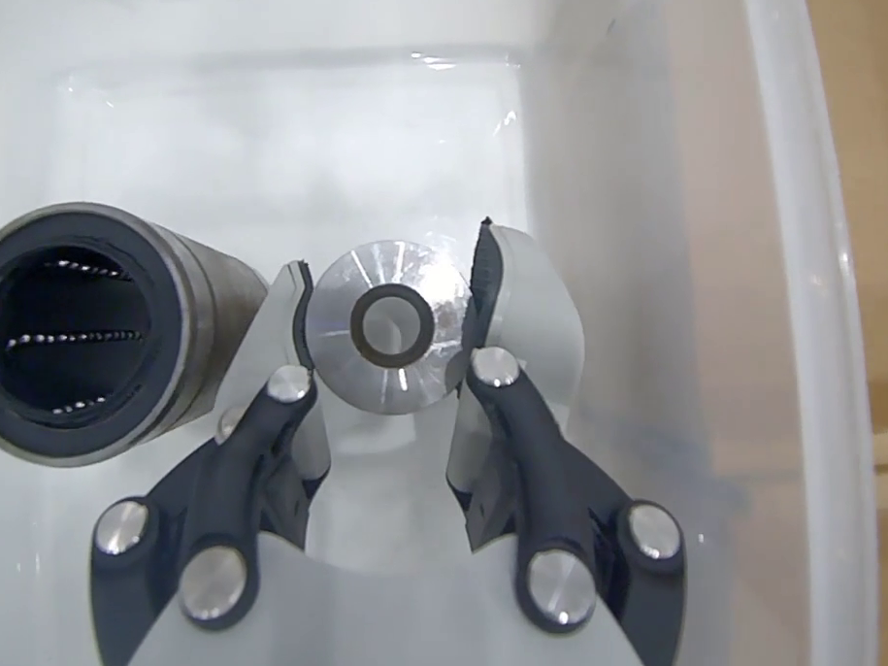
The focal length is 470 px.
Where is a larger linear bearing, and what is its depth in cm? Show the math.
Position in the image: (190, 313)
Edges: (35, 462), (141, 218)
Apparent size = √((141 − 35)² + (462 − 218)²) = 266 px
Physical size ≈ 4.9 cm
Depth = focal length × physical size / apparent size = 470 × 4.9 / 266 = 8.7 cm
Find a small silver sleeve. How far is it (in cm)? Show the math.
Position in the image: (430, 300)
Edges: (379, 414), (392, 240)
Apparent size = √((392 − 379)² + (414 − 240)²) = 174 px
Physical size ≈ 4.0 cm
Depth = focal length × physical size / apparent size = 470 × 4.0 / 174 = 10.8 cm
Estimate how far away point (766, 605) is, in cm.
6.8
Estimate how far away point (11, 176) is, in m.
0.162
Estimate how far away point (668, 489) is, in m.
0.098
